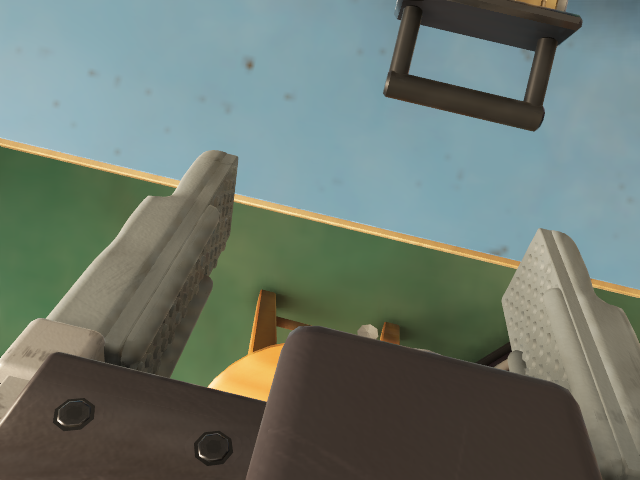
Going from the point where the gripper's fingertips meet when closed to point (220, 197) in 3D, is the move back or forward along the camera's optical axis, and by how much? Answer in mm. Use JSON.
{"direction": "back", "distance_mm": 20}

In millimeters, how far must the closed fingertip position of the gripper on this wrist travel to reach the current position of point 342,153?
182

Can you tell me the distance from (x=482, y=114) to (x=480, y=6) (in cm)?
4.0

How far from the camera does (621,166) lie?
330 mm

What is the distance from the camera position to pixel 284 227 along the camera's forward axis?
44.58 inches

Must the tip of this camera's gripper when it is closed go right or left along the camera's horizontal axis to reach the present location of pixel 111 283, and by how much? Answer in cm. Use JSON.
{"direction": "left", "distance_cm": 5.5}

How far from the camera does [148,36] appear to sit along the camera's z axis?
33.3 centimetres

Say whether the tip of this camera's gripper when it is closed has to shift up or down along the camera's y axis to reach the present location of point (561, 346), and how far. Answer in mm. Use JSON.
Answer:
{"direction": "down", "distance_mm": 25}

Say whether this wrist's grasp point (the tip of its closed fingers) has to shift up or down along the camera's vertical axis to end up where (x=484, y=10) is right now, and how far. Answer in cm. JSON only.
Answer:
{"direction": "up", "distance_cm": 8.5}

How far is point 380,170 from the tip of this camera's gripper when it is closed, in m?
0.180

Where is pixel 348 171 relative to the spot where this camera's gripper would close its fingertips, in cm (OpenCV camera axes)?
(0.1, -4.0, 17.4)

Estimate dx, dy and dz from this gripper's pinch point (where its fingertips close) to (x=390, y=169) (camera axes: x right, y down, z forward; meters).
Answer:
(0.027, -0.041, 0.174)

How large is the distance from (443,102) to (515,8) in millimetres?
42

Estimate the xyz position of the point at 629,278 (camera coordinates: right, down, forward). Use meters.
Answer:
(0.191, 0.024, 0.330)

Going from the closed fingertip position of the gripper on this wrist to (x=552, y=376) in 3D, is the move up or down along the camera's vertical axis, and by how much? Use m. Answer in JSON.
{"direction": "down", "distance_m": 0.033}

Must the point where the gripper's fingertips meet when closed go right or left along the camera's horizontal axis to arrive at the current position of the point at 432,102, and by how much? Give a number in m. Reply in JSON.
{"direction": "right", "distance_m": 0.029}

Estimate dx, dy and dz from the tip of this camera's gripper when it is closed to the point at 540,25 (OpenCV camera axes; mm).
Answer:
(69, -80, 50)

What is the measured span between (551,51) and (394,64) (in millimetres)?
63

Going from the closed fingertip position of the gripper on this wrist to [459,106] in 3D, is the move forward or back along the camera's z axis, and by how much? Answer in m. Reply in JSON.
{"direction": "forward", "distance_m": 0.057}

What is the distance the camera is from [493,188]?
1.085ft
